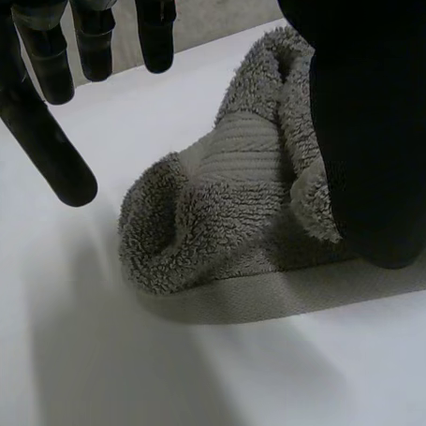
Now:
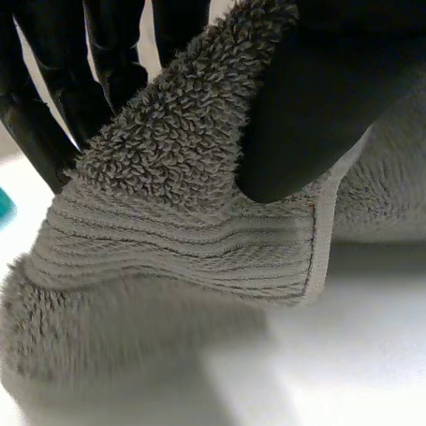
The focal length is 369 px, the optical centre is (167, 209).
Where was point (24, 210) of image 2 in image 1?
out of view
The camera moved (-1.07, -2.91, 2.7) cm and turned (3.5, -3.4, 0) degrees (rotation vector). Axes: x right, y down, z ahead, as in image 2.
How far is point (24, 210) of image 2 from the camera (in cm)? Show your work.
Same point in image 1: out of view, so can't triangulate
Depth: about 40.8 cm
